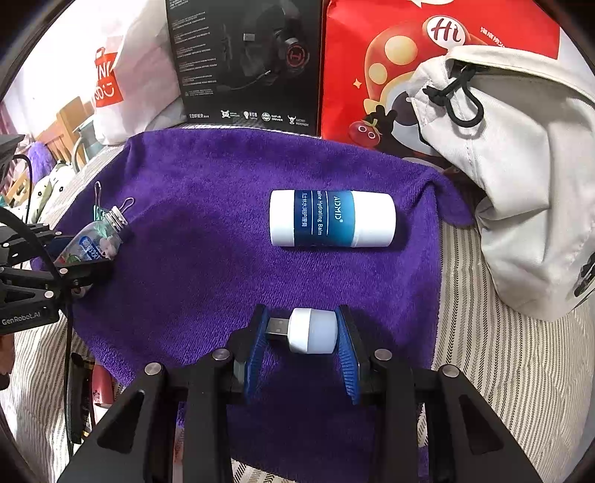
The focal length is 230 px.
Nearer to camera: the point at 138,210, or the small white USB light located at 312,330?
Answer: small white USB light located at 312,330
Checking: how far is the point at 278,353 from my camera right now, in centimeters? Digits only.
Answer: 11.5
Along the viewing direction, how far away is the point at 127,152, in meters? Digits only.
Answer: 0.199
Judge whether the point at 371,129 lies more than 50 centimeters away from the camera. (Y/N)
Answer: N
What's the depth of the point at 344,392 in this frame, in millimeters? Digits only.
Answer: 103
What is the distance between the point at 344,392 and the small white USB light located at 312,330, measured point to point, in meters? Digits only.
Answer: 0.042
